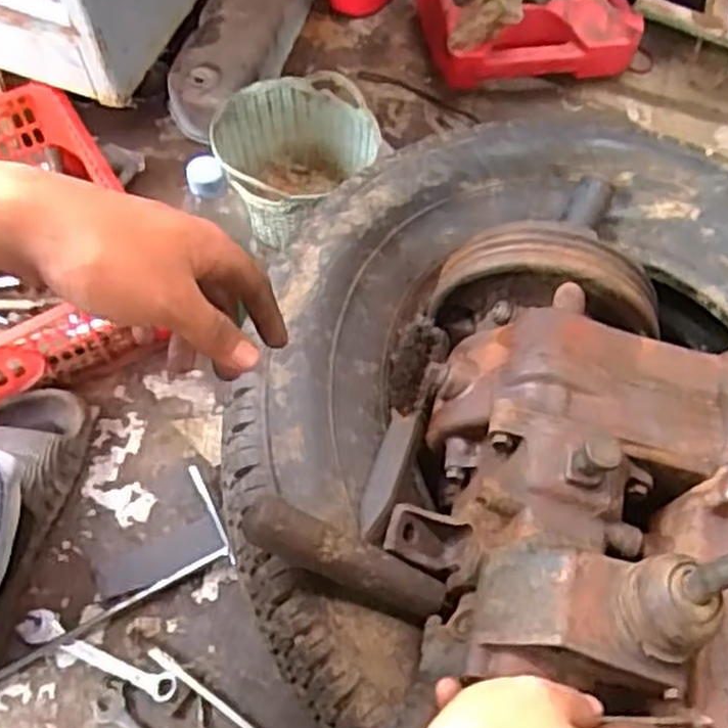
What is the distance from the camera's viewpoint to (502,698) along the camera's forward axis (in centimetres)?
37.5

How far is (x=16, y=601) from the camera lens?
77.8cm

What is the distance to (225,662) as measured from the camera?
30.22 inches

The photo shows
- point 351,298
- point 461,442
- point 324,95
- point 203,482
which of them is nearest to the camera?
point 461,442

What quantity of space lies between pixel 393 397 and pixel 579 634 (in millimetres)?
289

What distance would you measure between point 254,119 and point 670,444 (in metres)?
0.64

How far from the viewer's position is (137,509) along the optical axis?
81.9cm

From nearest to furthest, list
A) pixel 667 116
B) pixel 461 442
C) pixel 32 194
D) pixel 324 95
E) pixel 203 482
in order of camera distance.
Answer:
pixel 32 194
pixel 461 442
pixel 203 482
pixel 324 95
pixel 667 116

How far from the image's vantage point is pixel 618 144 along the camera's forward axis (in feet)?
2.67

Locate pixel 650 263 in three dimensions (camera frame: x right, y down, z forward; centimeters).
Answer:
(29.7, -10.4, 79.5)

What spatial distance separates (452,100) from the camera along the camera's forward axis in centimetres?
105.3

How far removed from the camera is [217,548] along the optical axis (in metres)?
0.80

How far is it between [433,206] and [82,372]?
1.329ft

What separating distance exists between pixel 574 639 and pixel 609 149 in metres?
0.54

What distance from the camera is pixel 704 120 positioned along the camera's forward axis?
1.02m

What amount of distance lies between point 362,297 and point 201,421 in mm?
231

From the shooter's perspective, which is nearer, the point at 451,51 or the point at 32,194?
the point at 32,194

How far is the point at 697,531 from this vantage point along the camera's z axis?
55.5cm

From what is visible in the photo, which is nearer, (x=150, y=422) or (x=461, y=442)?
(x=461, y=442)

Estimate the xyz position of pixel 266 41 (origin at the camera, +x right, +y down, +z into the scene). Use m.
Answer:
(-0.119, -0.401, 0.999)

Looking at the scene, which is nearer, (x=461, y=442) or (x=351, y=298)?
(x=461, y=442)

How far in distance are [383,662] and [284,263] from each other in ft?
1.18

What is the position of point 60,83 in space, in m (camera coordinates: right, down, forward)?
(-0.289, -0.271, 0.797)
